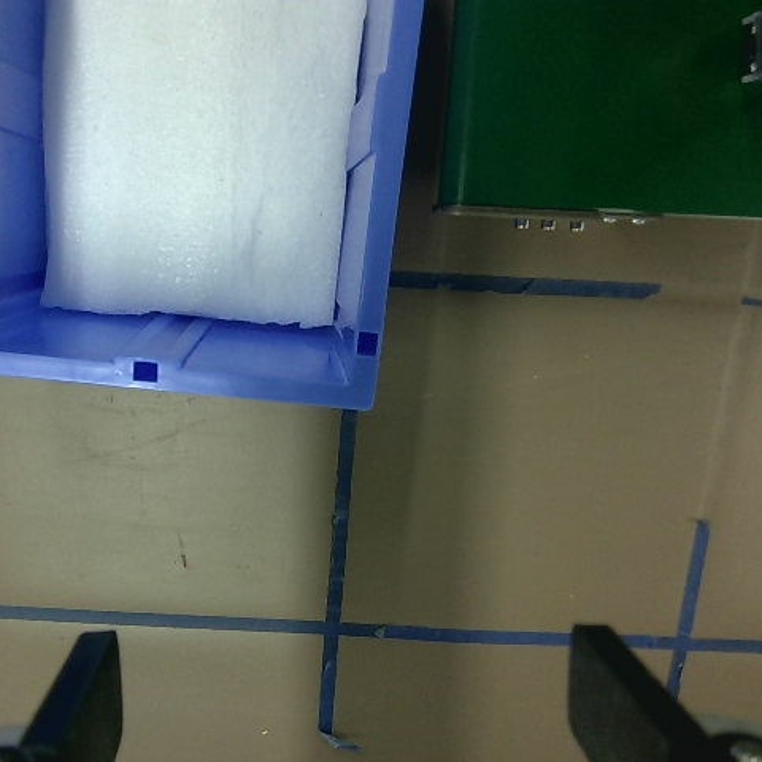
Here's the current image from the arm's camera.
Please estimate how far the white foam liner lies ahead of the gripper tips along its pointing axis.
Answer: Moving straight along its axis, the tool tip reaches the level of the white foam liner after 0.259 m.
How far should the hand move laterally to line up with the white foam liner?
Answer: To line the gripper up with the white foam liner, it needs to move 0.059 m left.
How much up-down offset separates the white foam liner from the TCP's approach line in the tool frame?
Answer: In the wrist view, the vertical jog that puts the tool tip in line with the white foam liner is 0.151 m up.
